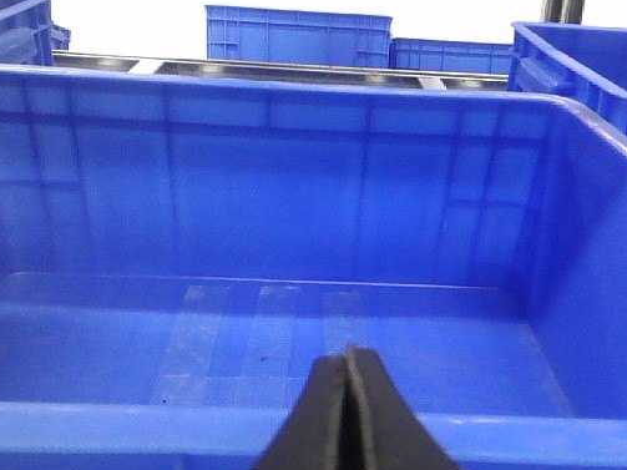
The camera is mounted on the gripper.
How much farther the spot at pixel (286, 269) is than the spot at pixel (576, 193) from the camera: 96 mm.
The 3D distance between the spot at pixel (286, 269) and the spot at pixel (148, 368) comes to 127 mm.
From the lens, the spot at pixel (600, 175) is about 347 mm away.
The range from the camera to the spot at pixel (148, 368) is 391 mm.
